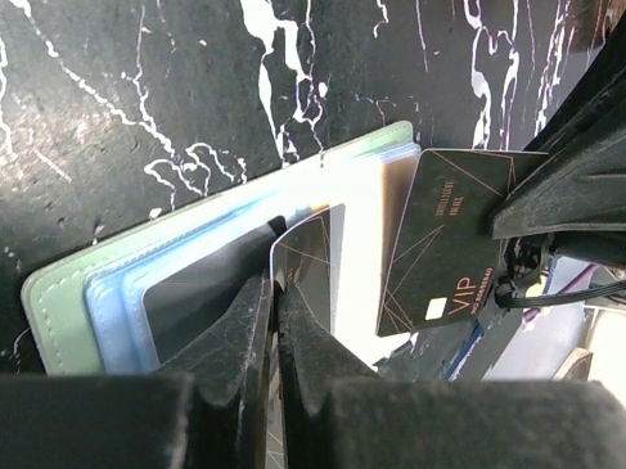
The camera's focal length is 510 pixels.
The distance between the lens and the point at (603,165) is 18.6 cm.
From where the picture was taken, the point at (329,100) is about 16.9 cm away.
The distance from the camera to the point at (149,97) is 11.6 cm.
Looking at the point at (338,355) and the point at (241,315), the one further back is the point at (241,315).
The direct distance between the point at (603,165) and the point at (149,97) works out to 15.9 cm.
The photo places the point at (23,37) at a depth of 9.1 cm.
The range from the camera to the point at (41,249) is 10.4 cm.
